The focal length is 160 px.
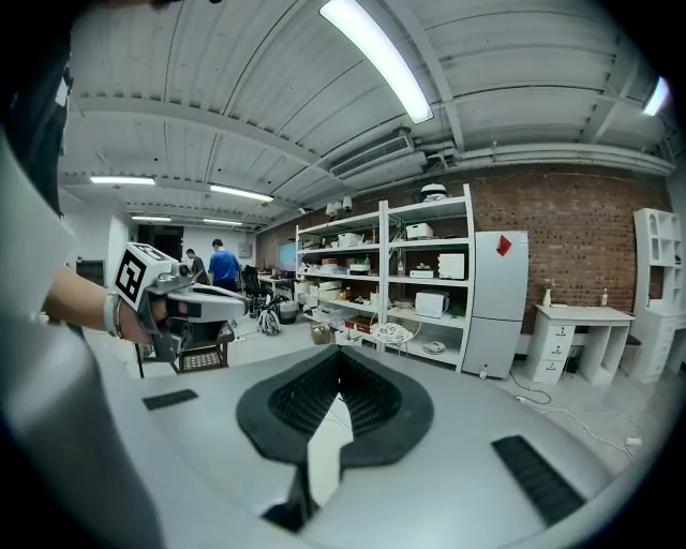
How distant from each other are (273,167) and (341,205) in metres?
1.426

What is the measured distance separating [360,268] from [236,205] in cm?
415.6

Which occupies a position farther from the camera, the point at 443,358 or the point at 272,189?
the point at 272,189

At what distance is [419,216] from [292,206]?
11.253 feet

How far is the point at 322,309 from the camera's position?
269.4cm

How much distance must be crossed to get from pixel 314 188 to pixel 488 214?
10.824 feet

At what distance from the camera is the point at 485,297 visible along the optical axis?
1.284m

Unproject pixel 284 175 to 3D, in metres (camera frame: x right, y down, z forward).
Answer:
(-1.114, -1.842, 2.810)

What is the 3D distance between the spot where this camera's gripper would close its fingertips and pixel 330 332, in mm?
2800

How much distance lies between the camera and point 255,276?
15.025 feet

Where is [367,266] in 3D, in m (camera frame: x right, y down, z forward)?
(0.367, -0.049, 2.334)

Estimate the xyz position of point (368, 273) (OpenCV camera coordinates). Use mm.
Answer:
(366, 57, 2232)

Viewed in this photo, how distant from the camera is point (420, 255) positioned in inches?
88.94

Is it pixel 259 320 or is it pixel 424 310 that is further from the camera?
pixel 259 320

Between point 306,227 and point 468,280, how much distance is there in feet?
12.719

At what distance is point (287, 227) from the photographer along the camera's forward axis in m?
4.898

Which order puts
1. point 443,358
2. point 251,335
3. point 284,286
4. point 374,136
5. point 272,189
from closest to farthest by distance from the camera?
point 443,358 → point 374,136 → point 251,335 → point 272,189 → point 284,286

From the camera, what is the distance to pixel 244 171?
2.483 m

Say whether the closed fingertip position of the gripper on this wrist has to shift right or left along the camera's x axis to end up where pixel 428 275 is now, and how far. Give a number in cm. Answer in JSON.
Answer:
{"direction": "right", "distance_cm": 97.6}

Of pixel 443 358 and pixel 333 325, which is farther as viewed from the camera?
pixel 333 325

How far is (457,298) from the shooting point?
1.872 meters

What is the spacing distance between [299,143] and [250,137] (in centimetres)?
71.6

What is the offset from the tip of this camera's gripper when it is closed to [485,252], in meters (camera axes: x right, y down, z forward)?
(1.400, -0.221, 1.169)

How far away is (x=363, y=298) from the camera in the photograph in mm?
2529

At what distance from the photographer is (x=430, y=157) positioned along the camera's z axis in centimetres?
168.5

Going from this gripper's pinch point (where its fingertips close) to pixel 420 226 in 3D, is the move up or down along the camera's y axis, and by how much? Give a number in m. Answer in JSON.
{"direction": "up", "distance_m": 0.554}

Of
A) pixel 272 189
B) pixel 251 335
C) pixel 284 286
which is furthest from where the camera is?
pixel 284 286
